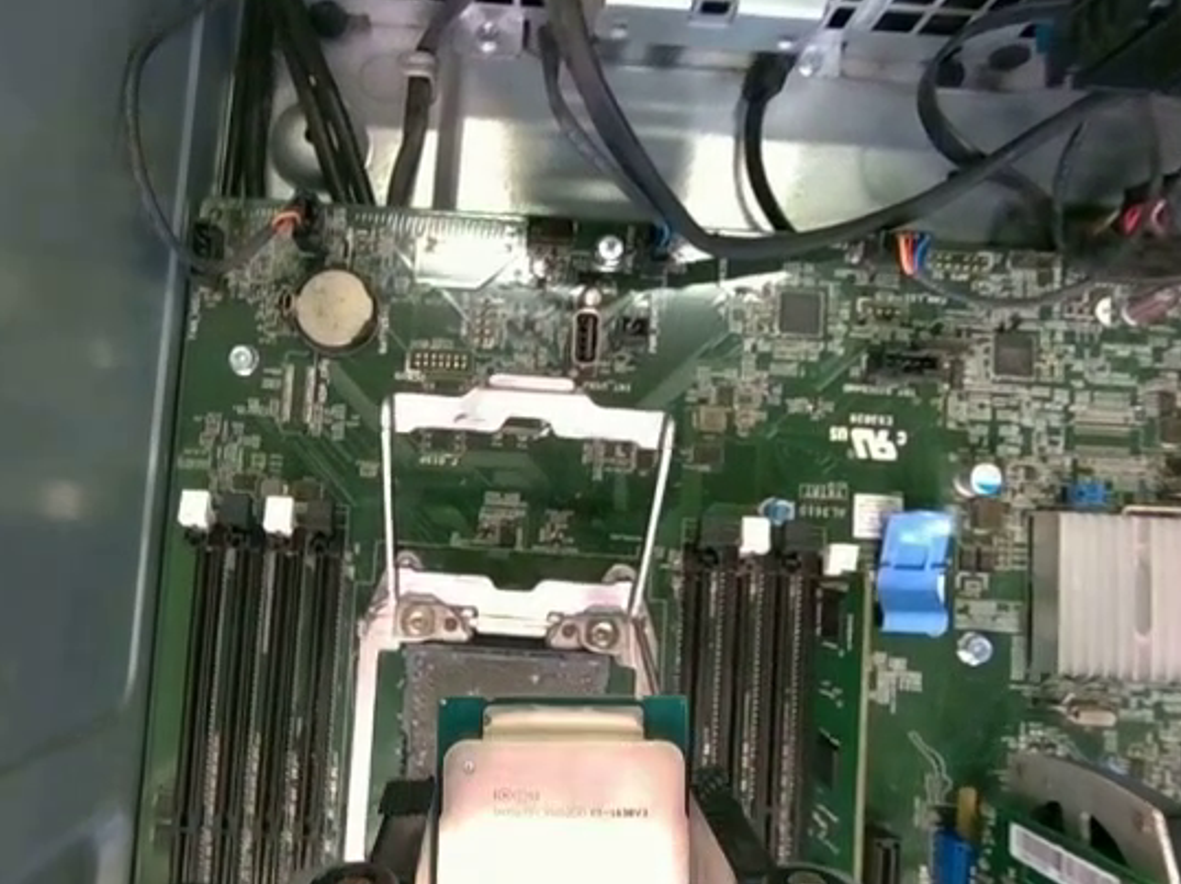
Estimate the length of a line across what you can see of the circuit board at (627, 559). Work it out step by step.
True span ≈ 22.4 cm
Edges: (166, 555), (1031, 564)
Span in pixels = √((1031 − 166)² + (564 − 555)²) = 865 px
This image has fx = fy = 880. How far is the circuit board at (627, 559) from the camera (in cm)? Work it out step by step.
Depth = focal length × true span ÷ span in pixels = 880 × 22.4 ÷ 865 = 22.8 cm
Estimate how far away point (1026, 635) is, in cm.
22.5
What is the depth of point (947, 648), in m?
0.22
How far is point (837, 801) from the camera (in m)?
0.20
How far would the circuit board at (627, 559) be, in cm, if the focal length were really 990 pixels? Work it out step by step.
Depth = focal length × true span ÷ span in pixels = 990 × 22.4 ÷ 865 = 25.6 cm
